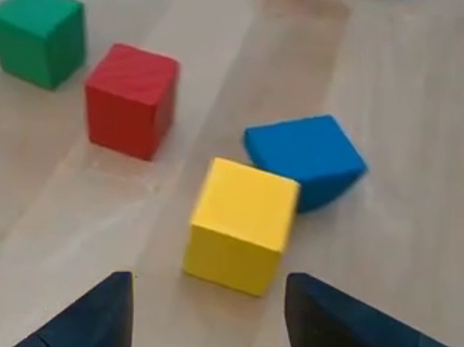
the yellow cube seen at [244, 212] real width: 2.9 cm
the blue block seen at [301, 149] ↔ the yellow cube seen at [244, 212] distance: 4.6 cm
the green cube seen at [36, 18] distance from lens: 20.5 cm
